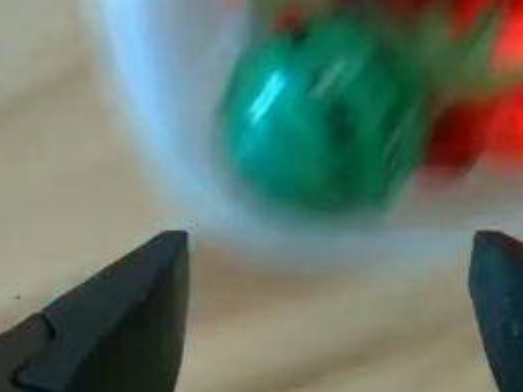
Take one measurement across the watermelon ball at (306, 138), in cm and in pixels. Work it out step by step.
Actual span ≈ 5.0 cm
Edge pixels: (260, 194), (386, 45)
Span in the image = sqrt((386 - 260)^2 + (194 - 45)^2) = 195 px
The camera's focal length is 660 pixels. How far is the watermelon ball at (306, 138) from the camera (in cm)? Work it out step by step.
Depth = focal length * actual span / span in the image = 660 * 5.0 / 195 = 16.9 cm
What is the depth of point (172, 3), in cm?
20.9
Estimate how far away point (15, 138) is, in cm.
22.0
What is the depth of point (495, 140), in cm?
18.4
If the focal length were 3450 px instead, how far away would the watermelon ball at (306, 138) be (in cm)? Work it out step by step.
Depth = focal length * actual span / span in the image = 3450 * 5.0 / 195 = 88.5 cm
